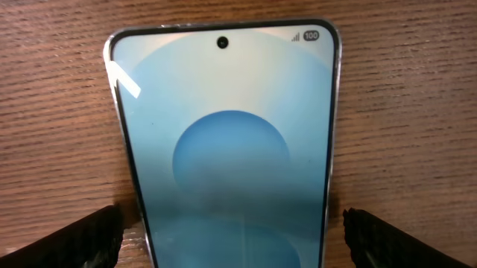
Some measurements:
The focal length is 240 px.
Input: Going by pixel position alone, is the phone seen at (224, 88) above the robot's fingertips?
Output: yes
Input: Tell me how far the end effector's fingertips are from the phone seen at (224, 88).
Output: 5.2 centimeters
